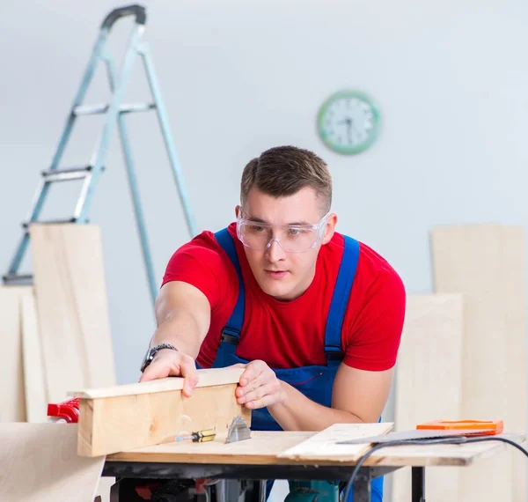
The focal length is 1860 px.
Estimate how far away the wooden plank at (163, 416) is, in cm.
238.4
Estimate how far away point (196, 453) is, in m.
2.32
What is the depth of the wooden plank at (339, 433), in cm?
226.9
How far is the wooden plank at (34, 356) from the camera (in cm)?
394.9
